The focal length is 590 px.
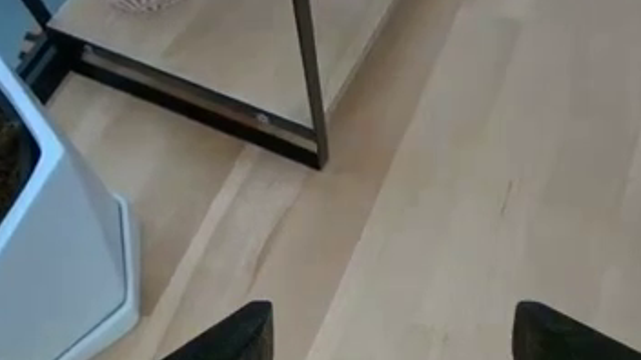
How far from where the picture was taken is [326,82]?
35.8 centimetres

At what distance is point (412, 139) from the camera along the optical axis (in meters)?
0.388

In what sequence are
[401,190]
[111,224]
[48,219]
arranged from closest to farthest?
[48,219], [111,224], [401,190]

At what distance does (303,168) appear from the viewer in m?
0.383

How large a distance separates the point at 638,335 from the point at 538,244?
74 millimetres

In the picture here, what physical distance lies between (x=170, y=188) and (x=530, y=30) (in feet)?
0.904

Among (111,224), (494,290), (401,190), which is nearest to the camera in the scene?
(111,224)

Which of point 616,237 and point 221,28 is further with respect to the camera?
point 221,28

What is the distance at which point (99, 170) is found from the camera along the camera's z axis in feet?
1.287

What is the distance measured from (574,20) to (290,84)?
0.220 meters

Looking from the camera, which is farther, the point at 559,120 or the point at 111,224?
the point at 559,120

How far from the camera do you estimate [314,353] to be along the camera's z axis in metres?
0.324

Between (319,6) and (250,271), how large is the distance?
176 millimetres

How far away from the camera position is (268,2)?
0.392m

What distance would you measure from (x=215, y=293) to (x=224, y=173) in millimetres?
81

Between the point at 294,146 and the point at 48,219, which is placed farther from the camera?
the point at 294,146

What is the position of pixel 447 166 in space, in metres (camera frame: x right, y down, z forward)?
(0.081, -0.008, 0.376)

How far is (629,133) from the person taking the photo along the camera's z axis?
0.380 m

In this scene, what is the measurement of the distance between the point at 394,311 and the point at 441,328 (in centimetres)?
2.8

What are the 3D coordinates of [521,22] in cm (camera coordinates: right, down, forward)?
(14.6, -11.3, 42.9)

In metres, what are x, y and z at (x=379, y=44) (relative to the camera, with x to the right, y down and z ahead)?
(0.043, -0.096, 0.428)

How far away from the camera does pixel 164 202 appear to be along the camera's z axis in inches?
14.86

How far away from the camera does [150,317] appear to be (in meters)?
0.342
